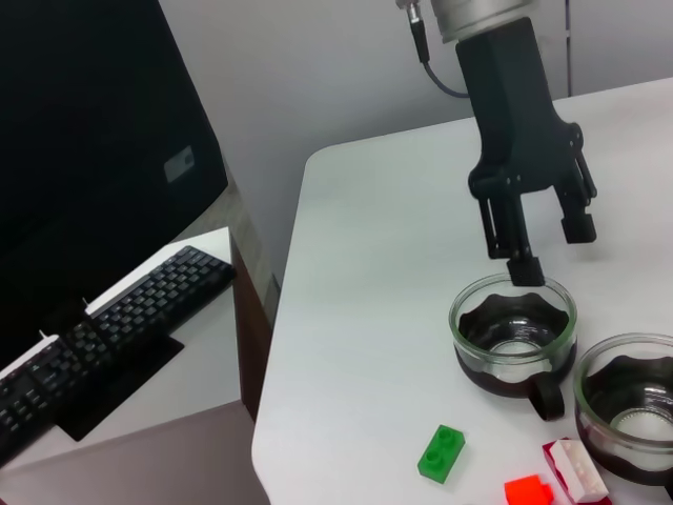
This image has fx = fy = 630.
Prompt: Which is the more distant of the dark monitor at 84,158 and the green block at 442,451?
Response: dark monitor

